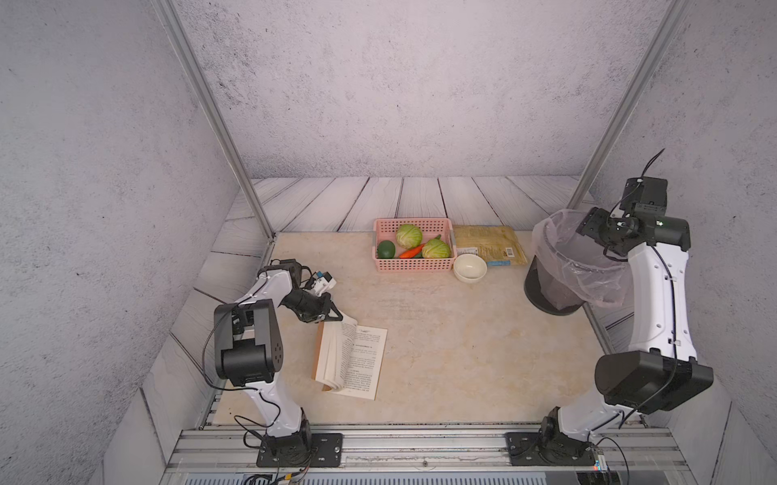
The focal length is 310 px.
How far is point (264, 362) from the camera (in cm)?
50.2
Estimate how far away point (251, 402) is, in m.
0.556
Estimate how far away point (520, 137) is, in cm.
97.0
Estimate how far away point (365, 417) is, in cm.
80.4
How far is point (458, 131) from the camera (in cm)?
95.3
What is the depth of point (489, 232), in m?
1.210
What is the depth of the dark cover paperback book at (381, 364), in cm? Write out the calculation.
Actual span ≈ 20.7 cm
Endpoints: (374, 401), (388, 328)
Span in the image = √((388 − 374)² + (401 − 328)²) = 74 px
Distance = focal length × actual span / span in the image = 310 × 20.7 / 74 = 86.7 cm
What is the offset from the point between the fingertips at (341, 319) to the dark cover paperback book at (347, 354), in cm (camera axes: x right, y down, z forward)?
2.9, 8.2, -6.7
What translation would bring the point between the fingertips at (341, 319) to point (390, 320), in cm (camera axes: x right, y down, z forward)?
14.2, 2.2, 8.5
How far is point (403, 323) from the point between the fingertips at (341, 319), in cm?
20.0
